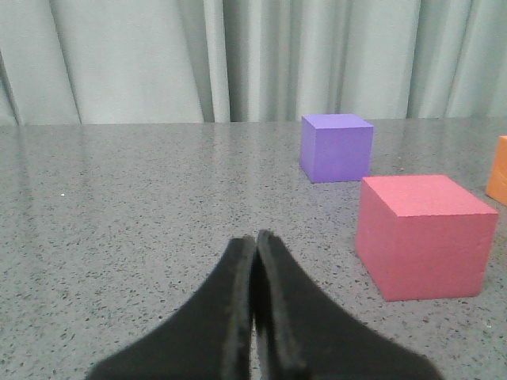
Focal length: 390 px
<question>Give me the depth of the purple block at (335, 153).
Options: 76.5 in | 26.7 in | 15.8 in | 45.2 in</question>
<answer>15.8 in</answer>
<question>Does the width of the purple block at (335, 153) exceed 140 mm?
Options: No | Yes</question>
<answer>No</answer>
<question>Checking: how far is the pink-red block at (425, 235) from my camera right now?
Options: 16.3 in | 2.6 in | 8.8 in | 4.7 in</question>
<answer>8.8 in</answer>
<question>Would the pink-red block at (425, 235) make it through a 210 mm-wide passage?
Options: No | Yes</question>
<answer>Yes</answer>
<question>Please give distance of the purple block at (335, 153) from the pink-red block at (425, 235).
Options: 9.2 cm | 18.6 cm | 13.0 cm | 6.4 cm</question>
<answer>18.6 cm</answer>
